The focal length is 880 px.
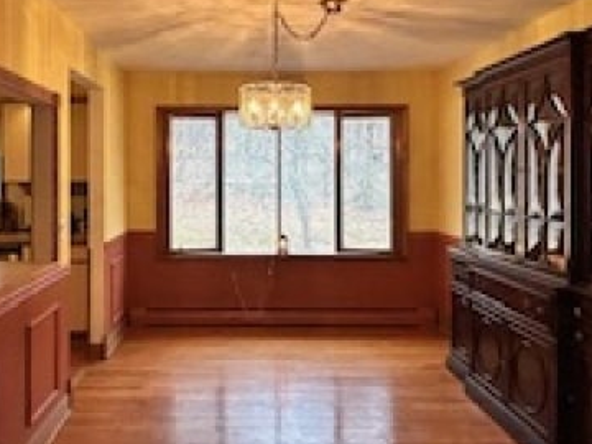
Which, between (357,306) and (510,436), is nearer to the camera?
(510,436)

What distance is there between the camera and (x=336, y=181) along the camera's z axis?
28.0 feet

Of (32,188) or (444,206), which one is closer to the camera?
(32,188)

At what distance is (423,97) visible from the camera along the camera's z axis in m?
8.48

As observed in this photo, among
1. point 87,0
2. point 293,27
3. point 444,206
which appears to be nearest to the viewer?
point 87,0

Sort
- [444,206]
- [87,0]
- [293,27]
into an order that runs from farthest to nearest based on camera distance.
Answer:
[444,206] > [293,27] > [87,0]

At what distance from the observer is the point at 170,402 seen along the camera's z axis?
18.5 ft

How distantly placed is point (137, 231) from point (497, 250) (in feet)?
12.9

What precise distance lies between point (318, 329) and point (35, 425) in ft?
13.6

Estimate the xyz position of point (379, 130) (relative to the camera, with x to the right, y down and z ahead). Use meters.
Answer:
(0.80, -0.89, 8.58)

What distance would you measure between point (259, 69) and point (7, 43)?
4.28 meters

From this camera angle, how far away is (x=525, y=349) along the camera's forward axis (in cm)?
489

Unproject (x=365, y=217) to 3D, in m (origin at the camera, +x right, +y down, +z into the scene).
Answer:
(0.67, -0.04, 8.61)

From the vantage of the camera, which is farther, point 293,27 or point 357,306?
point 357,306

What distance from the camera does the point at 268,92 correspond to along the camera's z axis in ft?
17.4

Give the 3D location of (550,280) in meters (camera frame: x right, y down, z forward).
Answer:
(1.27, 0.29, 4.54)

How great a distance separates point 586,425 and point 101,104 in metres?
4.40

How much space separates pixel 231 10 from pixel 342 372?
2.87 metres

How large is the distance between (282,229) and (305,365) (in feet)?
6.66

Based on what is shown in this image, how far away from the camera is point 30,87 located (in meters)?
4.32

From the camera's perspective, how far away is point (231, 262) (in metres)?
8.43

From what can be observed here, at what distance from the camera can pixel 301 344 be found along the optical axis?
7.65m

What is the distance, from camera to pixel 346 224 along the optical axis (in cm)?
859
